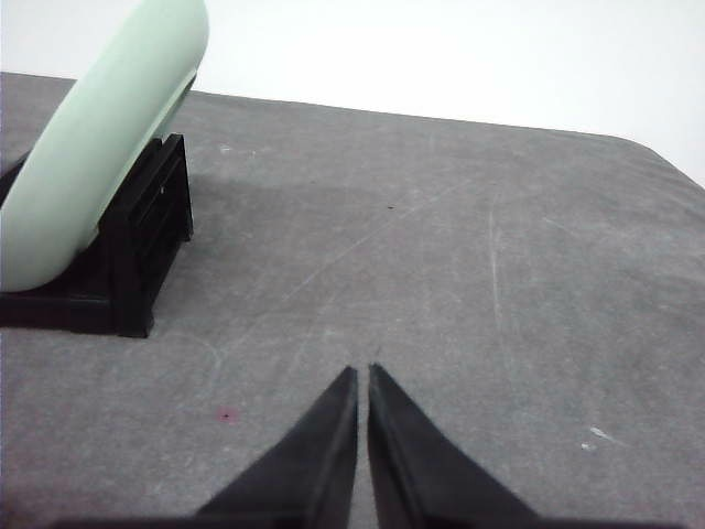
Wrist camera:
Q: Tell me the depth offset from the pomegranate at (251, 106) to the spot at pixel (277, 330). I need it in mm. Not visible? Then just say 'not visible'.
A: not visible
